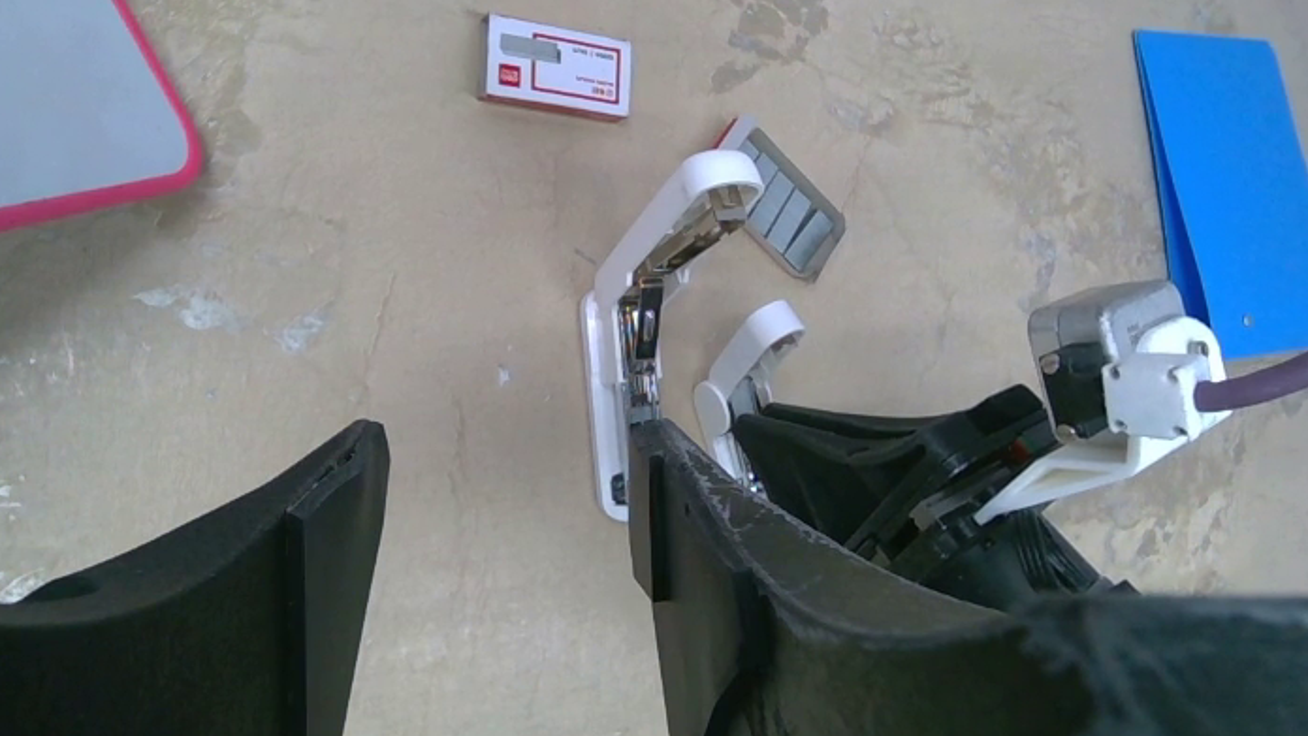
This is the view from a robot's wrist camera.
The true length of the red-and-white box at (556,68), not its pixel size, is 0.07 m.
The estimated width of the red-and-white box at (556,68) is 0.04 m.
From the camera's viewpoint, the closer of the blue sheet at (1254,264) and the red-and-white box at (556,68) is the red-and-white box.
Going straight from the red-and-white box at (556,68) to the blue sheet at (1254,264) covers 0.51 m.
